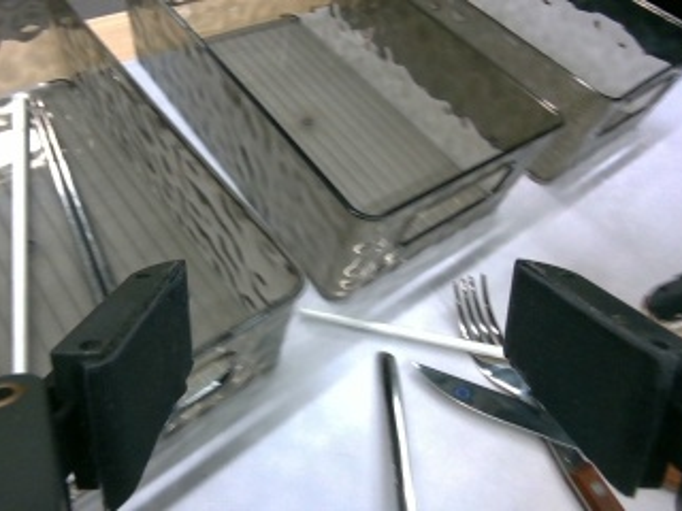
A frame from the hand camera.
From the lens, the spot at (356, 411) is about 22.6 centimetres away.
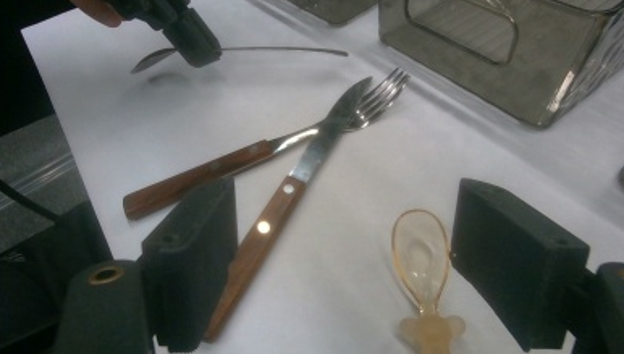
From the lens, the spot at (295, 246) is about 19.3 centimetres away.
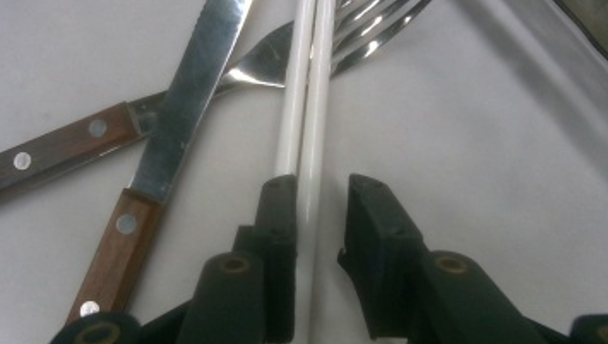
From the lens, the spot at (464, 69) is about 12.3 centimetres away.
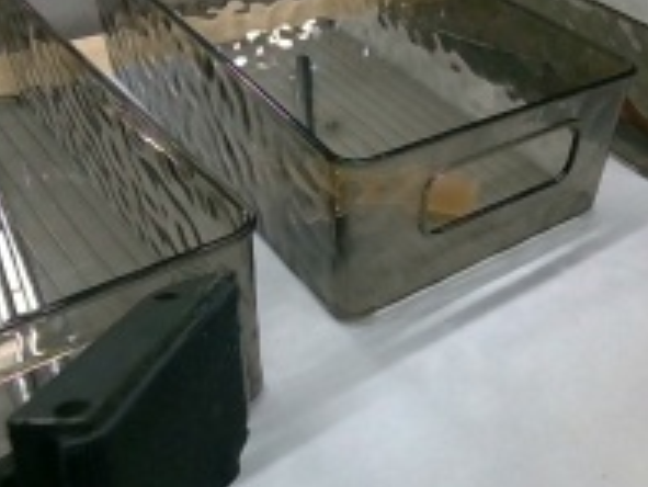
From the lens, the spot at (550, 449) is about 23.5 centimetres away.
